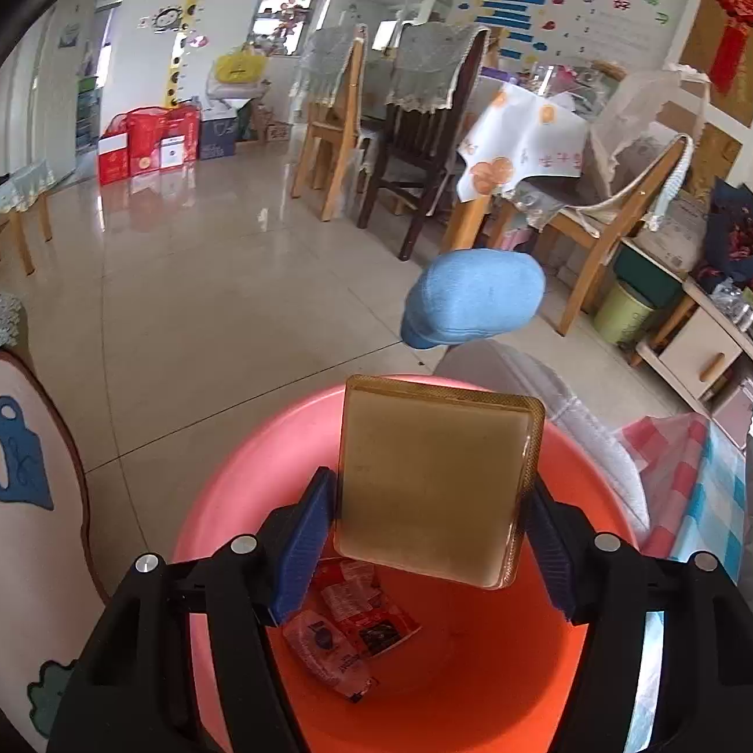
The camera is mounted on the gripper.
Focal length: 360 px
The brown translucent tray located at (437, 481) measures 56 mm across.
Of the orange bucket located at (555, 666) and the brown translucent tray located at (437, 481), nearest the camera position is the brown translucent tray.
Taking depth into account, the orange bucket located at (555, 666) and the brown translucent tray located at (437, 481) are 170 mm apart.
